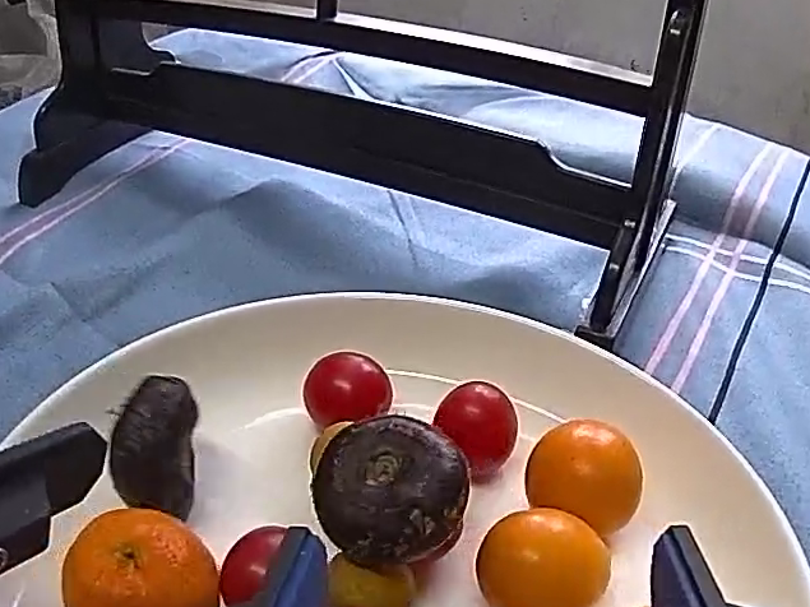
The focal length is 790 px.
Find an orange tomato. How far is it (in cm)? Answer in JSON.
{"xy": [583, 471], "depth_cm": 23.6}
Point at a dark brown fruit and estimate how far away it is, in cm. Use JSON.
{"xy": [392, 477], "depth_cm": 20.0}
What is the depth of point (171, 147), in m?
0.445
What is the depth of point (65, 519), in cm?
22.3
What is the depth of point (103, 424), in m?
0.242
